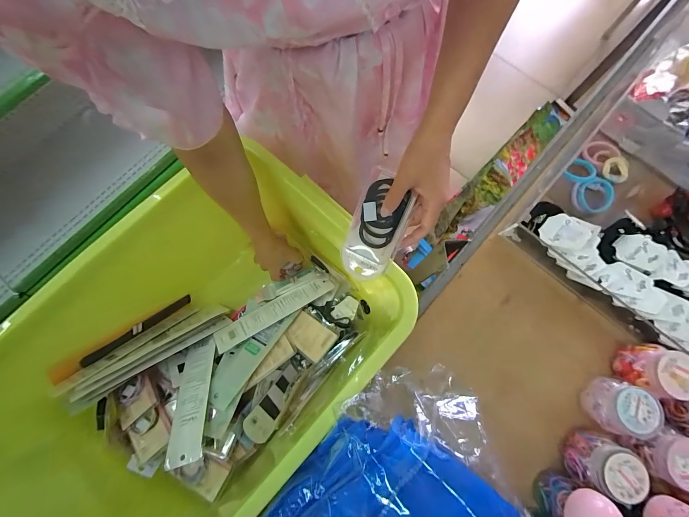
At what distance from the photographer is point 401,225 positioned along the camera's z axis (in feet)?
1.21

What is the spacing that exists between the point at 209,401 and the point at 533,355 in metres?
0.52

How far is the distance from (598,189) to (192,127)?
547 millimetres

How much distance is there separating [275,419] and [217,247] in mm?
382

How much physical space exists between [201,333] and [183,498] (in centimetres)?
39.8

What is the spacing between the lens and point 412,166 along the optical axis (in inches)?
13.04

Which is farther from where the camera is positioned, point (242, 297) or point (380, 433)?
point (242, 297)

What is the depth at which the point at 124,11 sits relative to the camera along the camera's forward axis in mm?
160

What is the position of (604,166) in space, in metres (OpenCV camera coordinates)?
(0.385, -0.136, 0.441)

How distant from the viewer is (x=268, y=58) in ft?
1.13

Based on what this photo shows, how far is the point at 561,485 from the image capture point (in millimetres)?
346

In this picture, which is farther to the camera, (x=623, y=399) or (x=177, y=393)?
(x=177, y=393)

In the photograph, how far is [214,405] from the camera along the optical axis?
0.52 metres

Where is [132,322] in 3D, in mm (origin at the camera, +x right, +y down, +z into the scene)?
(-407, 123, 573)

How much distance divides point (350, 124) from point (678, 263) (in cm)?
47.7

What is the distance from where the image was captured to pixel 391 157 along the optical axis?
21.00 inches

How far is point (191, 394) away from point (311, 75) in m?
0.55

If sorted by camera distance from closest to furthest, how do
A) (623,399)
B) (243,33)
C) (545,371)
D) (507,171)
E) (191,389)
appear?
1. (243,33)
2. (623,399)
3. (545,371)
4. (191,389)
5. (507,171)

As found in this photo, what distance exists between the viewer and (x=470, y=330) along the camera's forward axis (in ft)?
1.36

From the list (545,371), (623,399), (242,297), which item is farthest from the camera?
(242,297)

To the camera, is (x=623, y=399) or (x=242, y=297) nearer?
(x=623, y=399)

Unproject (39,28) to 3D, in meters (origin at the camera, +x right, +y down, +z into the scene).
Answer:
(-0.169, -0.127, 0.165)

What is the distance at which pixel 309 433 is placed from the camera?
35.0 cm
